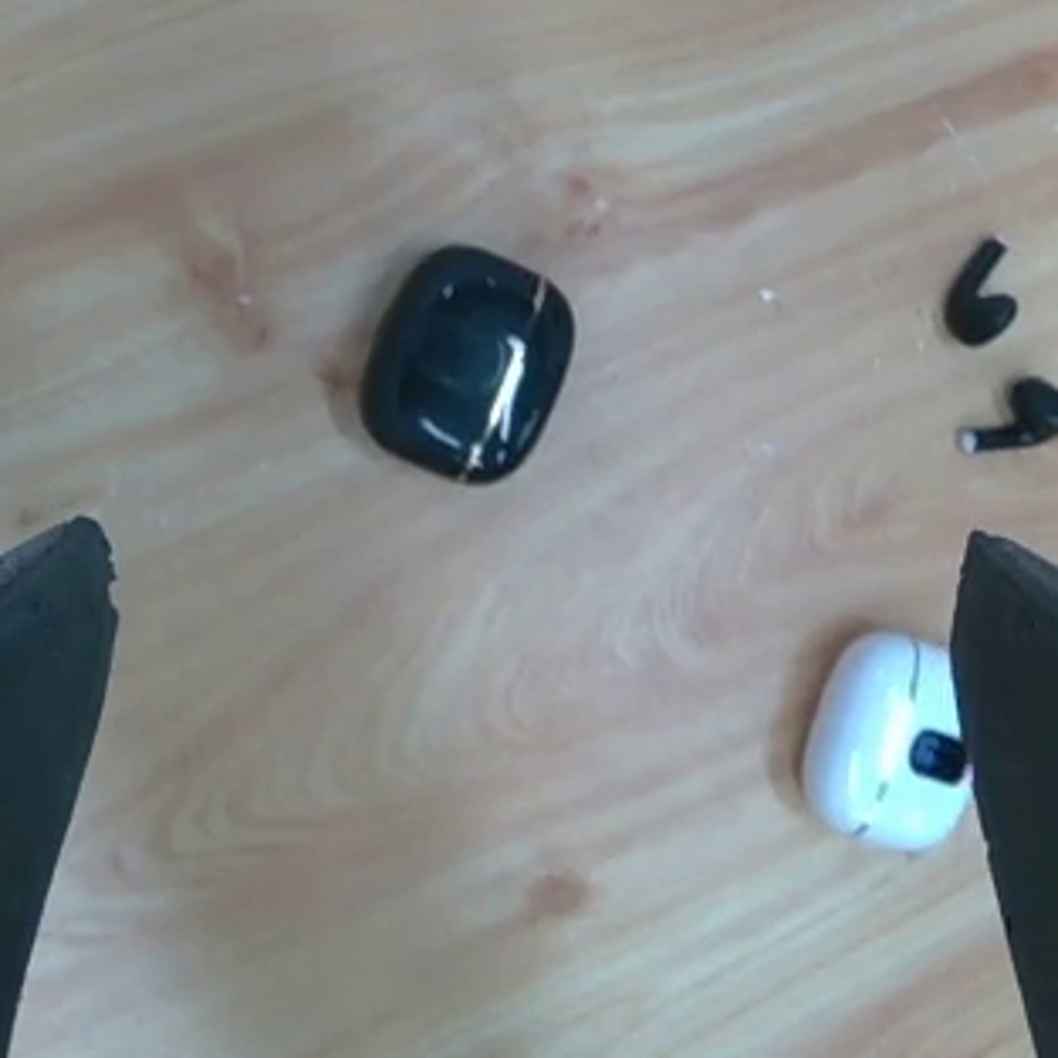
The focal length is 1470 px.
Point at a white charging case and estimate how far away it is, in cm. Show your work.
Location: (887, 762)
Edge pixels: (885, 633), (885, 846)
Size in pixels = 846 − 633 = 213 px
Physical size ≈ 5.4 cm
Distance = focal length × physical size ÷ size in pixels = 1470 × 5.4 ÷ 213 = 37.3 cm
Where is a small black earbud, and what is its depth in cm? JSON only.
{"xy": [1036, 424], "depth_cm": 40.1}
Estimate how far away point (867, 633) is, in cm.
39.3
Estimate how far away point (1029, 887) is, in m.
0.124
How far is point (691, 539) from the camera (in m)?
0.378
